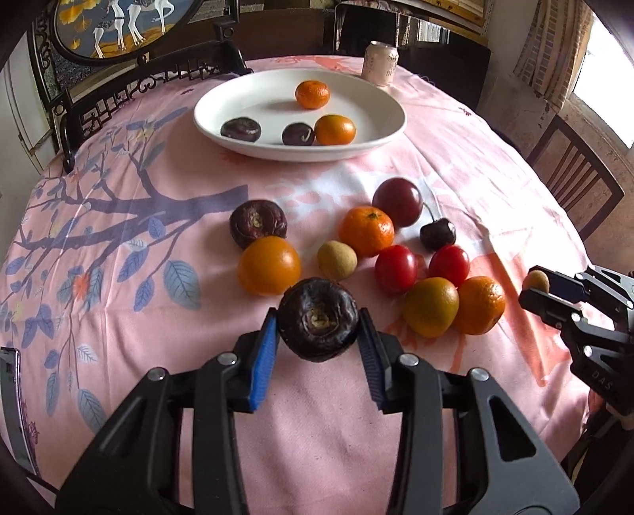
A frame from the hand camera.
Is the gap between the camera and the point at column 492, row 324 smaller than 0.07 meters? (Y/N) N
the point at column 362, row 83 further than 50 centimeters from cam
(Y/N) N
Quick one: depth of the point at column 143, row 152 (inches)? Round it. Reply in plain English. The depth of the point at column 143, row 152 is 9 inches.
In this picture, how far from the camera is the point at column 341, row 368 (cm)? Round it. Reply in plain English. The point at column 341, row 368 sits 13 centimeters from the camera.
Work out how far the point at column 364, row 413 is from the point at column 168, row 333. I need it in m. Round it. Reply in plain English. A string stretched from the point at column 364, row 413 to the point at column 168, row 333 would measure 0.13 meters.
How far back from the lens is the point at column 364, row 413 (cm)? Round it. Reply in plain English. The point at column 364, row 413 sits 12 centimeters from the camera.
